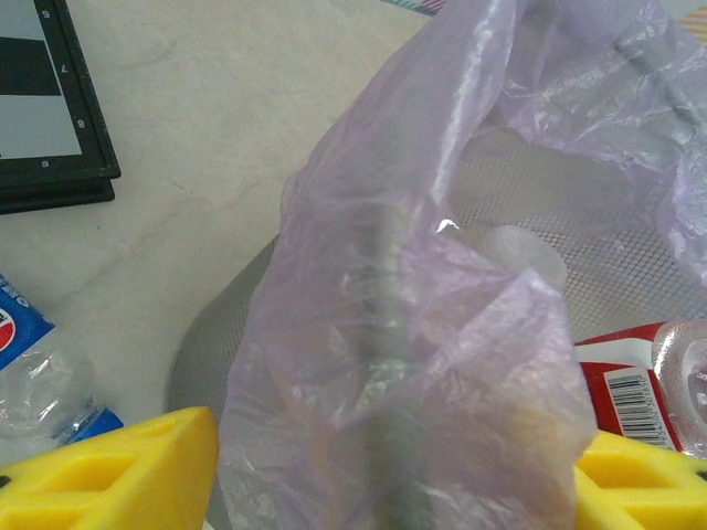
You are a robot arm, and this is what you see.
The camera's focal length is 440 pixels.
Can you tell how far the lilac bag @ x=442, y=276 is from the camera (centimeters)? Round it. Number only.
7
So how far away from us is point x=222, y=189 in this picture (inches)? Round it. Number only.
14
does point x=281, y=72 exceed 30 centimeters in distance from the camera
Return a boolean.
true
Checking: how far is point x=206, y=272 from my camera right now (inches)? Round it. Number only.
13
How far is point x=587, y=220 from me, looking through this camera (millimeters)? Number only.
237
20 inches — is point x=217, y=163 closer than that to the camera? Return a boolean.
true
